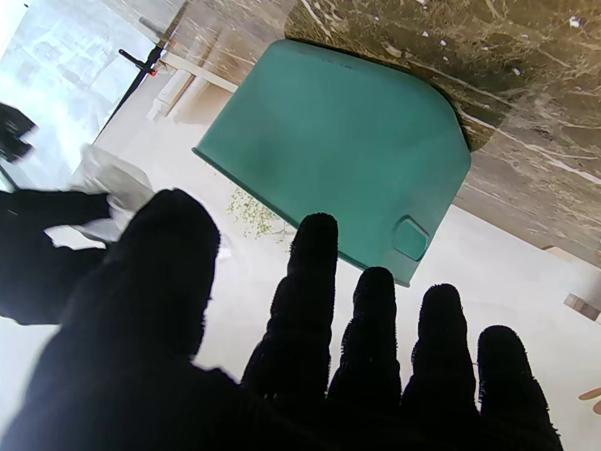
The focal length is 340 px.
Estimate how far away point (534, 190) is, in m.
0.34
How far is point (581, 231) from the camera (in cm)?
36.9
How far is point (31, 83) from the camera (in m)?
1.83
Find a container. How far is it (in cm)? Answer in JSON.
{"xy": [339, 151], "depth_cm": 25.6}
